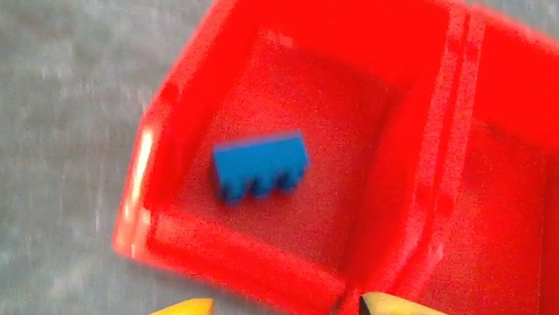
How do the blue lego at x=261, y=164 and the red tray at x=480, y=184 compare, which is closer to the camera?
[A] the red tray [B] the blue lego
B
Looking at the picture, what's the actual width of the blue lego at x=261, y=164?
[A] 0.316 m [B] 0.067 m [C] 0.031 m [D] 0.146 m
C
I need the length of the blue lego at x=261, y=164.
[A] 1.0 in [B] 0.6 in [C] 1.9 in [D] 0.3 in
C
